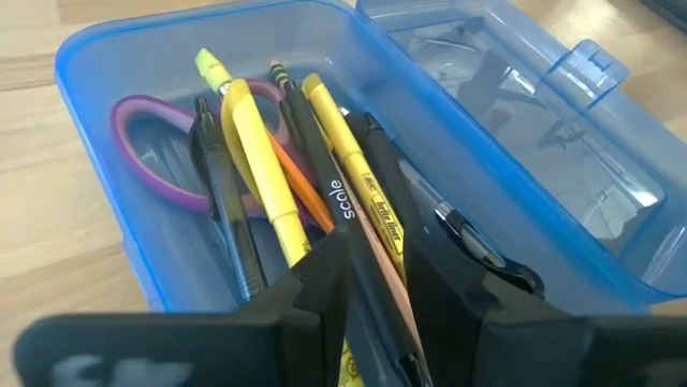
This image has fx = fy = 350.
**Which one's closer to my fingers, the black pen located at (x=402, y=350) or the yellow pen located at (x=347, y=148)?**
The black pen.

